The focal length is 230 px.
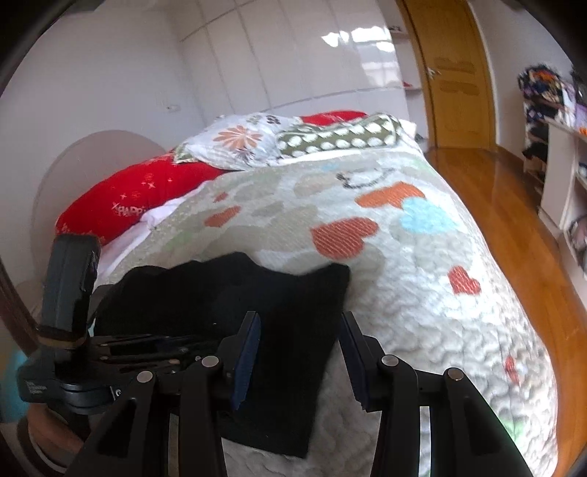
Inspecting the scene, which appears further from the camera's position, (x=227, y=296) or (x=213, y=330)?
(x=227, y=296)

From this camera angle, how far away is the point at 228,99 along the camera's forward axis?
1.90 metres

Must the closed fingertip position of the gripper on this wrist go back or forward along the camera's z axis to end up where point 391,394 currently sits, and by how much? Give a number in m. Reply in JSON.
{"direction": "back", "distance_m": 0.071}

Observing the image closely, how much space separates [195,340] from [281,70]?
2.34m

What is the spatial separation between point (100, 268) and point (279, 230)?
24.95 inches

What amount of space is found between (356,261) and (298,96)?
84.75 inches

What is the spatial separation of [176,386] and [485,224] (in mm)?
1474

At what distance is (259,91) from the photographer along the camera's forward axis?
177.9cm

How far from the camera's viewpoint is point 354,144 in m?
0.62

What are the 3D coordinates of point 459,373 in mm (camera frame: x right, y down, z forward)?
(62, 43, 61)

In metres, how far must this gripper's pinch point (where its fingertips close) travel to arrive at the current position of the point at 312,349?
0.06

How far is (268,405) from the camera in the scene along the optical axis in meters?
0.15

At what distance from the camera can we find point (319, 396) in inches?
5.93

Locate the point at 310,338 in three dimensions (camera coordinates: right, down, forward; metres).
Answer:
(0.013, 0.066, 0.185)

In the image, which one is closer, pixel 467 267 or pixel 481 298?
pixel 481 298

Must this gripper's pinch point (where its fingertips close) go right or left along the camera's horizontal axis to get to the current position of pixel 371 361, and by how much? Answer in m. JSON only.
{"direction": "right", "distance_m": 0.028}

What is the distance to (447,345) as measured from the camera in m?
0.15

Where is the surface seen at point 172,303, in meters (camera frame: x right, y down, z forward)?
(-0.156, 0.054, 0.256)

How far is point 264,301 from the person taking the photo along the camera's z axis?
22.1 centimetres

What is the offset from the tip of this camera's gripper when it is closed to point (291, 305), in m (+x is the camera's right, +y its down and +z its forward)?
(-0.005, 0.006, 0.083)

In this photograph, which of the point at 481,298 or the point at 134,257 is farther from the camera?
the point at 134,257

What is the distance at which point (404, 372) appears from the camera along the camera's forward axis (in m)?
0.07

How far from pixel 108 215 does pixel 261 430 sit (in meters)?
0.97

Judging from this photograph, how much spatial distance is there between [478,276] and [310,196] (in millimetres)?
329

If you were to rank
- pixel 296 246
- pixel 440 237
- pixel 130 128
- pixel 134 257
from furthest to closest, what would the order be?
pixel 130 128, pixel 134 257, pixel 296 246, pixel 440 237

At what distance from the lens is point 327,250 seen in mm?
284

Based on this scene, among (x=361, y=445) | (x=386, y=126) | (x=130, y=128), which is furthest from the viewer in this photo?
(x=130, y=128)
